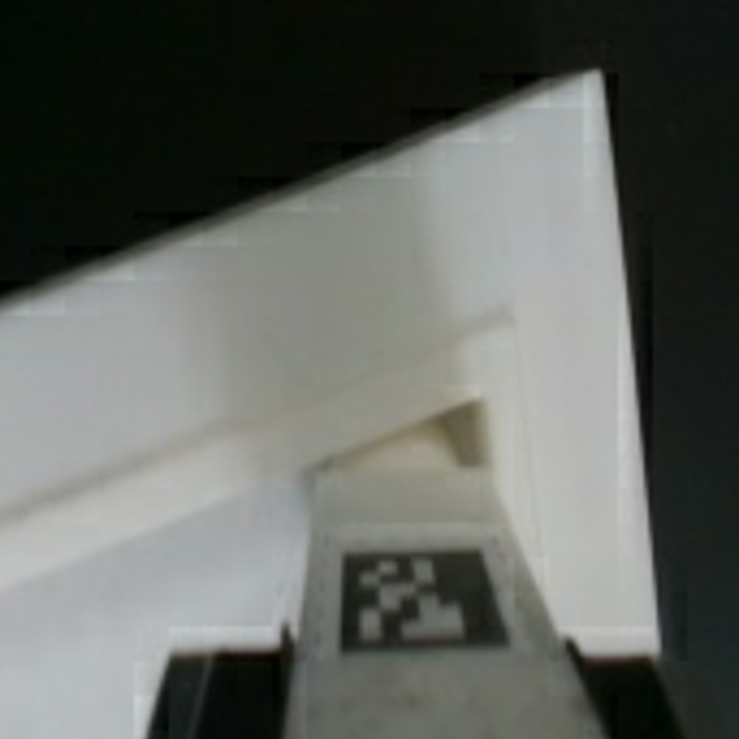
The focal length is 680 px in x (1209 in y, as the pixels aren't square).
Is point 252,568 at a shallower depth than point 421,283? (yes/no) No.
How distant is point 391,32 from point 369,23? My estimate is 0.5 cm.
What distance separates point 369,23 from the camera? Roughly 14.1 cm.
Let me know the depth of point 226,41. Depth: 14.0 cm.
